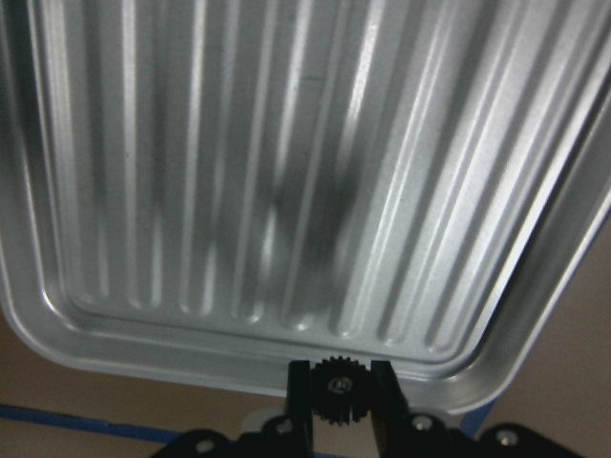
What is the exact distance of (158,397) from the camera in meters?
0.205

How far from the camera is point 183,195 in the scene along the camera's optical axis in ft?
0.512

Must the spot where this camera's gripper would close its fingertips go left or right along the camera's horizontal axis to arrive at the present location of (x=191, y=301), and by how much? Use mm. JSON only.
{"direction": "left", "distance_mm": 58}

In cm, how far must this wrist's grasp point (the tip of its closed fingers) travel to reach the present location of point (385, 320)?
3.5

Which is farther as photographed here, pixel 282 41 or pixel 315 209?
pixel 315 209

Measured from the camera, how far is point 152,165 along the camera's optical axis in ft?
0.496

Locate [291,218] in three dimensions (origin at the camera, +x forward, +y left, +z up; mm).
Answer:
(159, 6, 4)

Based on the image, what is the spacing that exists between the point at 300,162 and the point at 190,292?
0.069 meters

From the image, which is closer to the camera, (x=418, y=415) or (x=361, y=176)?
(x=418, y=415)

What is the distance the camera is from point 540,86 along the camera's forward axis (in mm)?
138

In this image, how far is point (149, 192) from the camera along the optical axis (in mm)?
156

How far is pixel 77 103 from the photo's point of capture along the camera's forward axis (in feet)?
0.464

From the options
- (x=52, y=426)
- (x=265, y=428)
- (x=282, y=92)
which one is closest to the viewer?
(x=265, y=428)

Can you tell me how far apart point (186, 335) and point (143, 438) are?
73 mm

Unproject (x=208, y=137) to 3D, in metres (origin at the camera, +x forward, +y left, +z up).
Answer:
(0.146, 0.033, 0.030)

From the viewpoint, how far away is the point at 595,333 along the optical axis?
18.4 cm

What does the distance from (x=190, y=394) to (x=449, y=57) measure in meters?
0.175

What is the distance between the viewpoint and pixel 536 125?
5.64 inches

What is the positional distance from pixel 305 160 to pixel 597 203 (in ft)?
0.328

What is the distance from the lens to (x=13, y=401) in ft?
0.679

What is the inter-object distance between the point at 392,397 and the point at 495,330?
7.4cm

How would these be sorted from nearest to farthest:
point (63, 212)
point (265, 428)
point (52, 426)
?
point (265, 428), point (63, 212), point (52, 426)

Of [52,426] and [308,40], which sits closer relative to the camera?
[308,40]

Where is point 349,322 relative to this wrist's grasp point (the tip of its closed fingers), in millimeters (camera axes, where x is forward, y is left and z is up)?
(21, -6, 19)

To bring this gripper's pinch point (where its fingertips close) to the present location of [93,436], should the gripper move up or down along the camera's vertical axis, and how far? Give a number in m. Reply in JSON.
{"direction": "down", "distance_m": 0.045}

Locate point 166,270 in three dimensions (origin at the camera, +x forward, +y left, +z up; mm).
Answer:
(171, 54, -16)
